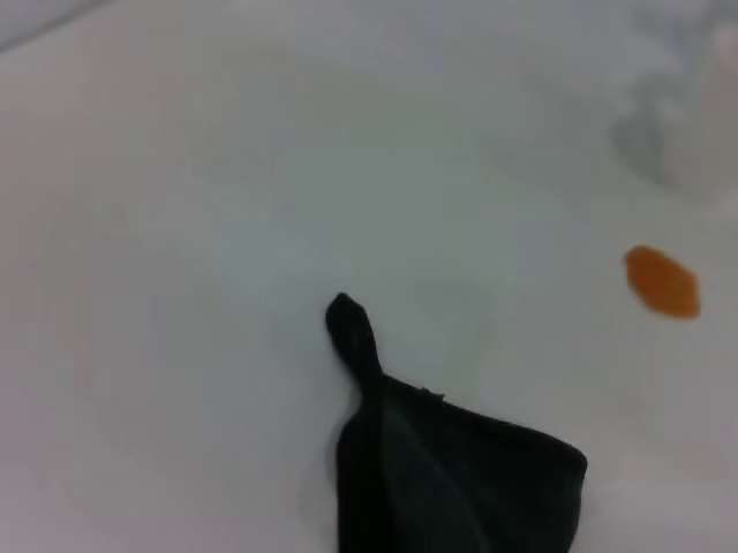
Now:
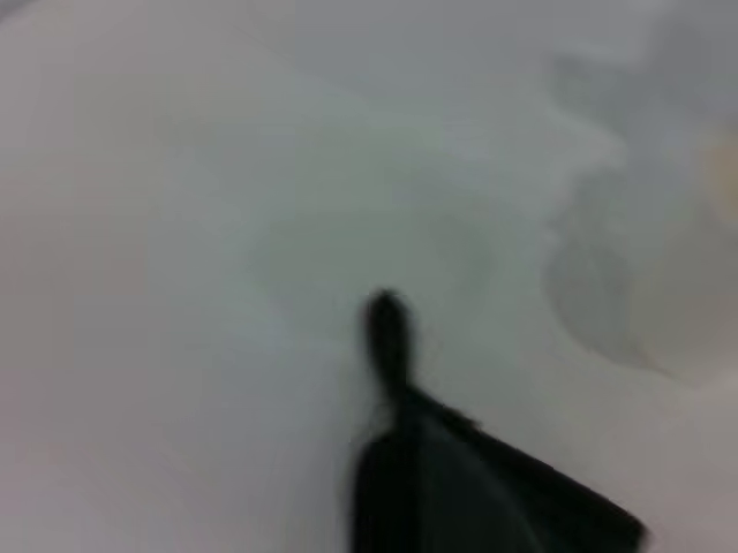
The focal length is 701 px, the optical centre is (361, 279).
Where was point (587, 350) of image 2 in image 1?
[625, 172]
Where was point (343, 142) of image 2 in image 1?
[470, 40]
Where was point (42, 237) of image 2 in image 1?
[285, 59]
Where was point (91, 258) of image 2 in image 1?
[315, 74]
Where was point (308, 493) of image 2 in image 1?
[448, 204]
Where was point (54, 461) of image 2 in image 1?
[304, 162]
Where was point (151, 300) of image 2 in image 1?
[352, 100]
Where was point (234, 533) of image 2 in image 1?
[407, 212]
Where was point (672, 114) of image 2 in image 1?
[699, 61]
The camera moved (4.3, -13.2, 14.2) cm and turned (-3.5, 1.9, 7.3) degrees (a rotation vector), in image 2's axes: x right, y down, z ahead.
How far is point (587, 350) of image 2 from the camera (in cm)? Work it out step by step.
In image 1: (625, 172)
Lens distortion: small
Corrected for the turn = (625, 172) rotated by (3.5, -1.9, -7.3) degrees = (584, 98)
Disparity in y = 98 - 350 = -252 px
Pixels from centre = 98 - 279 = -181 px
Depth = (focal length * move down - pixels from centre * move ahead) / disparity = (701 * (-13.2) - (-181) * 14.2) / (-252) = (-9253.2 - (-2570.2)) / (-252) = -6683 / (-252) = 26.5 cm
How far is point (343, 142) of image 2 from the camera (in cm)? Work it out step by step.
In image 1: (470, 40)
Lens distortion: small
Corrected for the turn = (470, 40) rotated by (3.5, -1.9, -7.3) degrees = (414, -19)
Disparity in y = -19 - 142 = -161 px
Pixels from centre = -19 - 279 = -298 px
Depth = (focal length * move down - pixels from centre * move ahead) / disparity = (701 * (-13.2) - (-298) * 14.2) / (-161) = (-9253.2 - (-4231.6)) / (-161) = -5021.6 / (-161) = 31.2 cm
